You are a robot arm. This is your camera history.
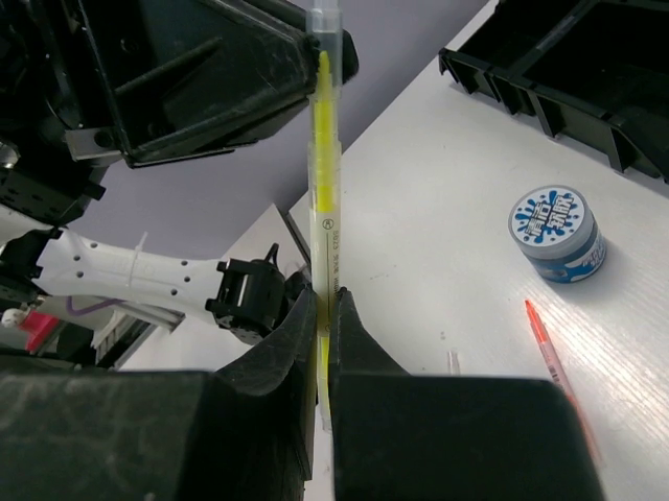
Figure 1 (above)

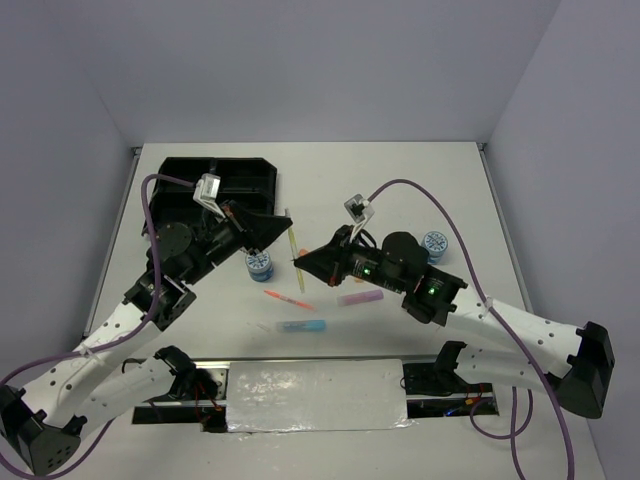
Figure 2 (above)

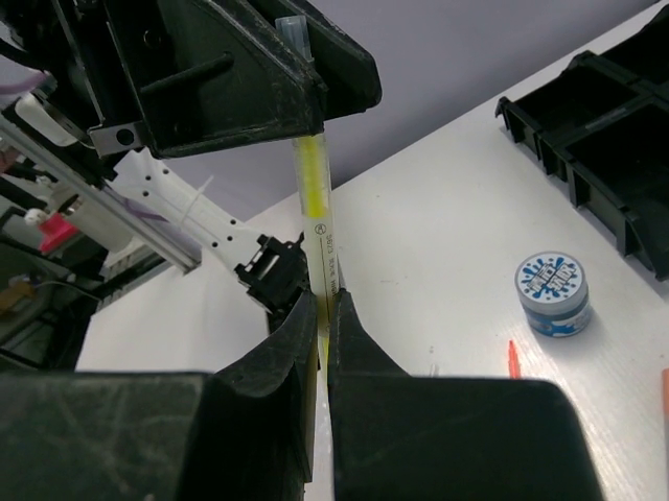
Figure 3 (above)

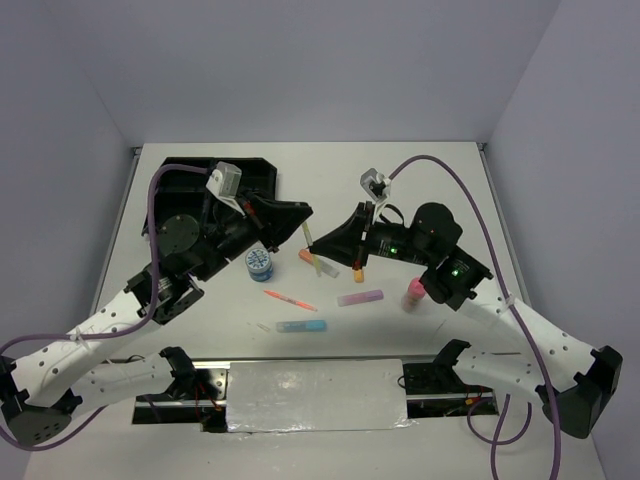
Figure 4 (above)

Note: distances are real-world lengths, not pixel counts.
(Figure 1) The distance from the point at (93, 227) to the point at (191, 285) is 338mm.
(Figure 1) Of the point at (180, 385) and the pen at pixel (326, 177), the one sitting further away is the pen at pixel (326, 177).
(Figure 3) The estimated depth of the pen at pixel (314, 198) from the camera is 124mm.
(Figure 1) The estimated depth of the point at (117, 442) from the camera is 31mm.
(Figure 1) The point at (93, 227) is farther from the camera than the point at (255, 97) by 548mm.
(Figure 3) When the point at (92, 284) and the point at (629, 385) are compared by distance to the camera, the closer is the point at (629, 385).
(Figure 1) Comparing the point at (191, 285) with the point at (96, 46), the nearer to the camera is the point at (96, 46).
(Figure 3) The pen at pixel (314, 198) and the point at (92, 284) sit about 2801mm from each other.
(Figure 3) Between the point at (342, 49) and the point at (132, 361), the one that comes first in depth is the point at (342, 49).
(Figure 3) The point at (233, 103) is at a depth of 121mm.
